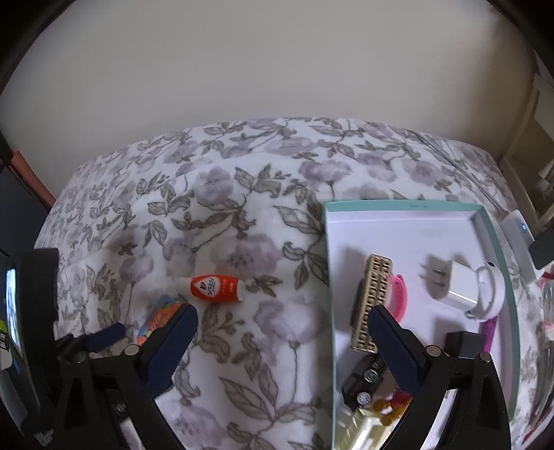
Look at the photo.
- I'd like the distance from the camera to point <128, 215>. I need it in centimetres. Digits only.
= 28.6
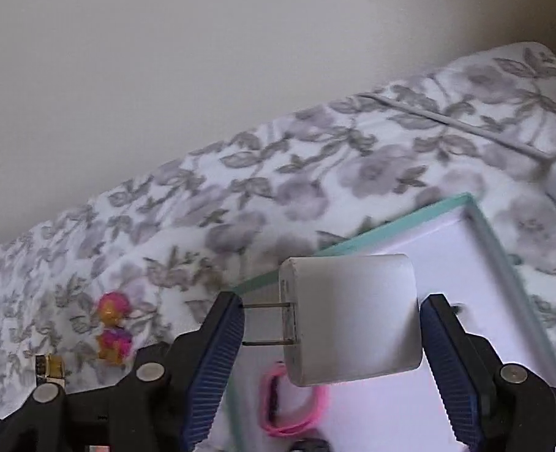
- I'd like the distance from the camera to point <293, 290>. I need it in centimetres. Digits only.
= 11.5
